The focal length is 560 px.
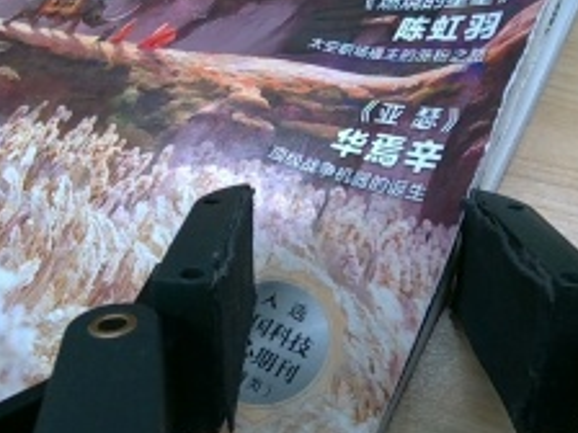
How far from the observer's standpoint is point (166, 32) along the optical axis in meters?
0.148

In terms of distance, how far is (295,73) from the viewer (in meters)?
0.125

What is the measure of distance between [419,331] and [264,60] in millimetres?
75

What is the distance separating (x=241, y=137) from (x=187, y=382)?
0.191 ft

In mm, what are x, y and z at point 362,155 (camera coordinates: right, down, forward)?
(14, -11, 104)

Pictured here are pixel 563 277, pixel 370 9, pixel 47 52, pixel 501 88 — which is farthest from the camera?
pixel 47 52

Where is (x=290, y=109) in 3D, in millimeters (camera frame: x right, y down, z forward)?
(0, -23, 118)

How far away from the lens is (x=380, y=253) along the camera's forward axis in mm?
95

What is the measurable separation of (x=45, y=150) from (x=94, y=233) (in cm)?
3.2

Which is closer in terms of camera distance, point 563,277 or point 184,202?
point 563,277

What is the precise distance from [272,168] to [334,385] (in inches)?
1.72

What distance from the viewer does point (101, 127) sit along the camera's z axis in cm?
13.1

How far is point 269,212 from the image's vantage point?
10.4 cm

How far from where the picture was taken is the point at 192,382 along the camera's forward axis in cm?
7.4

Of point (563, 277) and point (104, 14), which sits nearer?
point (563, 277)

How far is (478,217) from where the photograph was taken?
87 millimetres

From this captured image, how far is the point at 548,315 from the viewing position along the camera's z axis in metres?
0.067

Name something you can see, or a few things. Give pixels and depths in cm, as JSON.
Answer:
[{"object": "magazine", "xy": [215, 73], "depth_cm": 13.3}]
